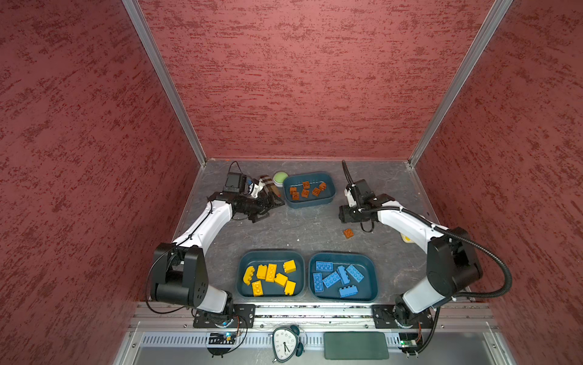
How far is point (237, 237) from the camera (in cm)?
94.7
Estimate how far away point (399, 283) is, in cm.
83.0
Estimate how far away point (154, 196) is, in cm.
85.9
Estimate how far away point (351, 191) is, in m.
0.757
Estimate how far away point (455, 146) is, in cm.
96.8
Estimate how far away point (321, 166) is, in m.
1.232
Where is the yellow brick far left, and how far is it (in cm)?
(247, 276), 81.3 cm
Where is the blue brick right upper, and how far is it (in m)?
(343, 276), 0.816 m
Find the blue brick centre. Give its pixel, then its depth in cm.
(333, 278), 81.8 cm
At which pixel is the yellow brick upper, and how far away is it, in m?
(257, 286), 0.805 m
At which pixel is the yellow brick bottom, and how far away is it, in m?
(289, 288), 0.785 m
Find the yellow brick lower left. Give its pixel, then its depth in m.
(262, 271), 0.825 m
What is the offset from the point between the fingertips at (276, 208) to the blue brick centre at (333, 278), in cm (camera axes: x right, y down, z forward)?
21.9, 25.3, -3.8
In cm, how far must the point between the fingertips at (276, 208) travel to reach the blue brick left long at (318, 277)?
30.8
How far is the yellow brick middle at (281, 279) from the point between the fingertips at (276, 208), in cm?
26.1
